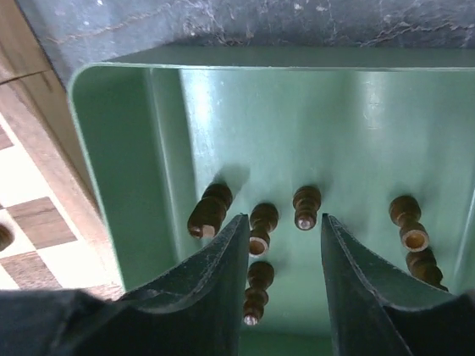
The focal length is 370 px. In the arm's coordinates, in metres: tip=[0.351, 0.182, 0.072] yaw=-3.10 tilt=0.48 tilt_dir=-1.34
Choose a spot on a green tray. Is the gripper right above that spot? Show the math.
Green tray: at (127, 171)
Going straight down, the gripper lands at: (295, 170)
Gap right in the image ≈ -0.076 m
Gap up in the image ≈ 0.012 m
Image right, in the arm's axes = (cos(yaw), sin(yaw)) = (cos(-3.10), sin(-3.10)) = (-0.999, -0.042)
Image up, in the arm's axes = (-sin(yaw), cos(yaw)) = (0.042, -0.999)
Move = gap right × image right + gap up × image up = -0.076 × (-0.999, -0.042) + 0.012 × (0.042, -0.999) = (0.076, -0.009) m
New position = tip + move = (0.351, 0.182) + (0.076, -0.009) = (0.427, 0.173) m
Distance to move = √(0.076² + (-0.009)²) = 0.077 m
Lined up (within 0.02 m)? 0.077 ≥ 0.02, so no
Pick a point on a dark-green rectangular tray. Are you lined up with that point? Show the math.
Dark-green rectangular tray: at (330, 120)
Going straight down, the gripper lands at: (295, 170)
Gap right in the image ≈ 0.018 m
Gap up in the image ≈ 0.028 m
Image right, in the arm's axes = (cos(yaw), sin(yaw)) = (cos(-3.10), sin(-3.10)) = (-0.999, -0.042)
Image up, in the arm's axes = (-sin(yaw), cos(yaw)) = (0.042, -0.999)
Move = gap right × image right + gap up × image up = 0.018 × (-0.999, -0.042) + 0.028 × (0.042, -0.999) = (-0.017, -0.029) m
New position = tip + move = (0.351, 0.182) + (-0.017, -0.029) = (0.334, 0.153) m
Distance to move = √((-0.017)² + (-0.029)²) = 0.034 m
Lined up (within 0.02 m)? 0.034 ≥ 0.02, so no
